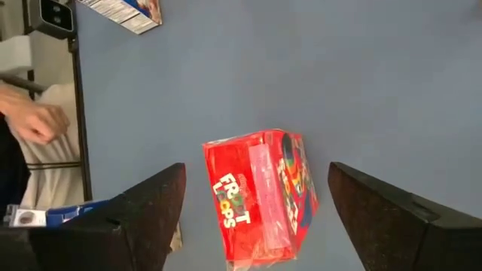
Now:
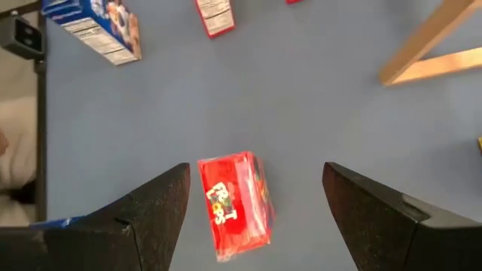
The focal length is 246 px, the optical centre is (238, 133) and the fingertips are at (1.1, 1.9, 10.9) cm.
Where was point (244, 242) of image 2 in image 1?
[260, 254]
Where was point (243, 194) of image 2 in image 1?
[258, 190]
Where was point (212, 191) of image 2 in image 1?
[219, 184]
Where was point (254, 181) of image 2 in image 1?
[276, 169]
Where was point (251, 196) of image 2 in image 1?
[268, 192]
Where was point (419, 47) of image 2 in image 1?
out of view
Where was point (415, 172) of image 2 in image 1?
out of view
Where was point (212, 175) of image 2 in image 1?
[220, 164]
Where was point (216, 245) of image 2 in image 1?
[226, 254]
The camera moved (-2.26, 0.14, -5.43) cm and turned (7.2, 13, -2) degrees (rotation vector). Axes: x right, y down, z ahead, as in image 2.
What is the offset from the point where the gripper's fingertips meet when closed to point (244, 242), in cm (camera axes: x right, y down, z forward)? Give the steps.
Match in image 1: (260, 254)
Lens distortion: small
With the camera's turn undone = (260, 254) rotated by (-7.2, -13, 2) degrees = (198, 296)
Shift in y = 296 − 242 = 54 px
Pixels from centre = 296 − 133 = 163 px
Depth = (focal length × move down − pixels from centre × move ahead) ÷ shift = (246 × 0.14 − 163 × (-5.43)) ÷ 54 = (34.44 − (-885.09)) ÷ 54 = 919.53 ÷ 54 = 17.0 cm
Right of the camera = (x − centre x) × depth ÷ focal length = (244 − 238) × 17.0 ÷ 246 = 0.4 cm
Down from the camera = (y − centre y) × depth ÷ focal length = (242 − 133) × 17.0 ÷ 246 = 7.5 cm
Offset = (right, down, depth) − fingertips = (0.4, 7.5, 17.0) − (1.1, 1.9, 10.9) = (-0.7, 5.6, 6.1) cm
Between the fingers? no
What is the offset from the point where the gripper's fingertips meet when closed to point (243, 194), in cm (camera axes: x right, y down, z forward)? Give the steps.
Match in image 1: (258, 190)
Lens distortion: small
With the camera's turn undone = (258, 190) rotated by (-7.2, -13, 2) degrees = (199, 224)
Shift in x = 199 − 243 = -44 px
Pixels from centre = 199 − 238 = -39 px
Depth = (focal length × move right − pixels from centre × move ahead) ÷ shift = (246 × (-2.26) − (-39) × (-5.43)) ÷ (-44) = (-555.96 − 211.77) ÷ (-44) = -767.73 ÷ (-44) = 17.4 cm
Right of the camera = (x − centre x) × depth ÷ focal length = (243 − 238) × 17.4 ÷ 246 = 0.4 cm
Down from the camera = (y − centre y) × depth ÷ focal length = (194 − 133) × 17.4 ÷ 246 = 4.3 cm
Offset = (right, down, depth) − fingertips = (0.4, 4.3, 17.4) − (1.1, 1.9, 10.9) = (-0.7, 2.4, 6.5) cm
Between the fingers? no
